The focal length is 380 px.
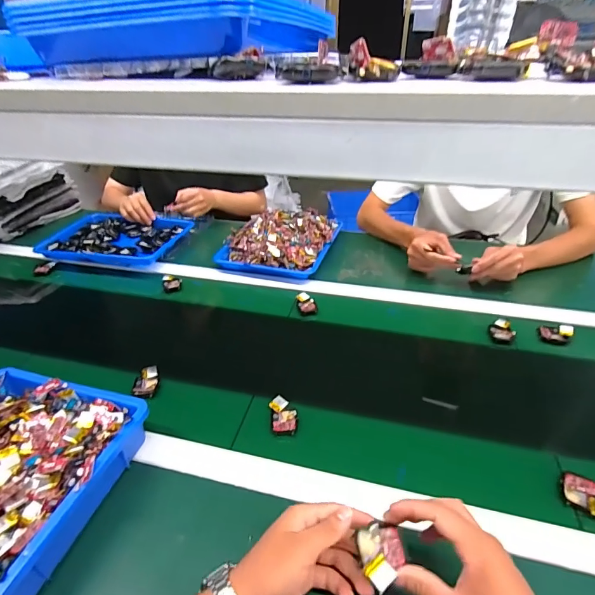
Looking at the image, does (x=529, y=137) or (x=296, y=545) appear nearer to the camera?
(x=296, y=545)

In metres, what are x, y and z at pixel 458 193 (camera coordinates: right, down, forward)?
(0.406, -0.262, 0.970)

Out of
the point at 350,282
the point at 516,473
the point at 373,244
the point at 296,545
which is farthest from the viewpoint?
the point at 373,244

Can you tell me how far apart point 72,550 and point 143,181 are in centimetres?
99.6

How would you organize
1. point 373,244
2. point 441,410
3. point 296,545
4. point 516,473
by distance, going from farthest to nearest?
point 441,410
point 373,244
point 516,473
point 296,545

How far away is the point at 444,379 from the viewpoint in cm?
106.4

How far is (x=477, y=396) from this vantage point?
3.367 feet

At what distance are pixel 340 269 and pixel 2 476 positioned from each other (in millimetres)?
659

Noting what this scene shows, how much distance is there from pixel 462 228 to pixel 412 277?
26.5 cm

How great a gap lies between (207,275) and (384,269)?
1.316ft

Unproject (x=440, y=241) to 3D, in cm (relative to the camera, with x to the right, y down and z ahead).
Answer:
(30.1, -11.8, 80.9)

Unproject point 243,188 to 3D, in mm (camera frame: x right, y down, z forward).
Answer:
(-166, -337, 1189)

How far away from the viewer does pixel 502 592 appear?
0.924 feet

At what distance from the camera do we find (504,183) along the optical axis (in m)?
0.936

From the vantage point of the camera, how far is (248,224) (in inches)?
37.29

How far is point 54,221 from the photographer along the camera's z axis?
1.126m

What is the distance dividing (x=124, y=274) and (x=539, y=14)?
3.170ft

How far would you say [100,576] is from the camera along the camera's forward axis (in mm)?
389

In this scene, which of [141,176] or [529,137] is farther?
[141,176]

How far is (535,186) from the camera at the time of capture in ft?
2.994

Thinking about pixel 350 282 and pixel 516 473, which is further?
pixel 350 282

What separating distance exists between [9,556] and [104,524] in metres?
0.093

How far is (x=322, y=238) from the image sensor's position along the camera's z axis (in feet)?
2.986
